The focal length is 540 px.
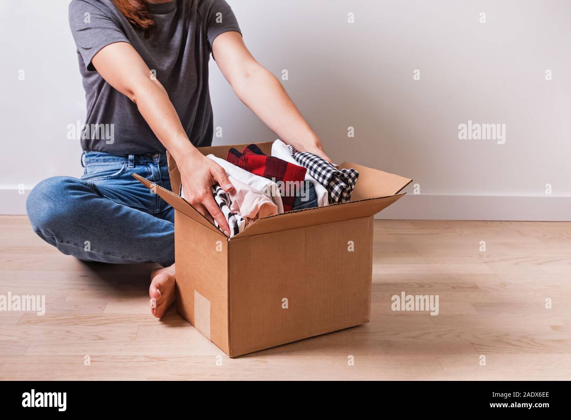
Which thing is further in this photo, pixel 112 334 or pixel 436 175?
pixel 436 175

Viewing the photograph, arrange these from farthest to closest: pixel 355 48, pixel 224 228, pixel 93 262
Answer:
pixel 355 48 > pixel 93 262 > pixel 224 228

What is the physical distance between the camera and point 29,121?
1.73m

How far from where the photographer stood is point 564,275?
1.40 metres

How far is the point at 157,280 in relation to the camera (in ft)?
3.63

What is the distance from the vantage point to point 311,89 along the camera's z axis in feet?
5.73

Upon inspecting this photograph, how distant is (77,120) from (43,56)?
0.21 metres

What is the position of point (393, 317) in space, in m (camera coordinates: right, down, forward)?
(0.23, 0.23, 1.15)

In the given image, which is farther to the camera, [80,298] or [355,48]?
[355,48]

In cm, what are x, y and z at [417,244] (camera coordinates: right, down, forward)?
(39, 10, 160)

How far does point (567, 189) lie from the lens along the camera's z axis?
187cm

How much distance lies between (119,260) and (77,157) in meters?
0.70

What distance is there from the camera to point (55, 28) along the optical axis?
1652 millimetres

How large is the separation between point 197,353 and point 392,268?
0.63m

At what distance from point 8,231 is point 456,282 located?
1292 millimetres

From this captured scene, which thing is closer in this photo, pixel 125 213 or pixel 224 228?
pixel 224 228

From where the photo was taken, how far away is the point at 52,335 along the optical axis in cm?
103

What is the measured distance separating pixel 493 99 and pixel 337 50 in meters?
0.55

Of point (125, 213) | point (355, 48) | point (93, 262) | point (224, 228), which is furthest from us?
point (355, 48)

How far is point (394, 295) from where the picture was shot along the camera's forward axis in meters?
1.25

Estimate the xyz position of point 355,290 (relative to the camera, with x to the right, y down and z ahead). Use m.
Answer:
(0.14, 0.16, 1.06)

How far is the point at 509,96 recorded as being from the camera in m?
1.78

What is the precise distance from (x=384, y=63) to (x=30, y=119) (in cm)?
116
